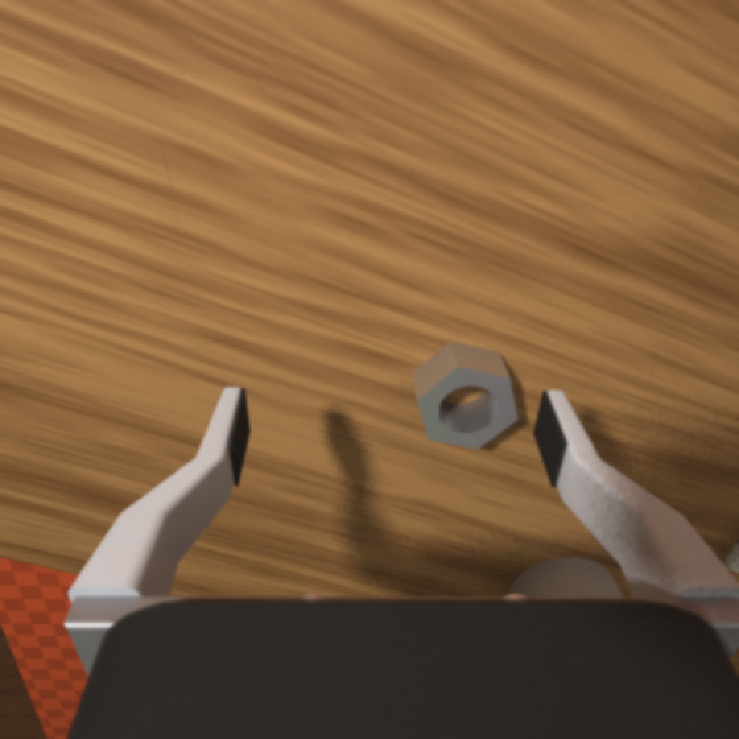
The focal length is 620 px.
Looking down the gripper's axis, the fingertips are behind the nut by 4.6 cm.
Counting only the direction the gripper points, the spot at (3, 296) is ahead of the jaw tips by 5.3 cm.
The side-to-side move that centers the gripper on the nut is 3.2 cm to the right.
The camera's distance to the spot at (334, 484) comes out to 25.4 cm.
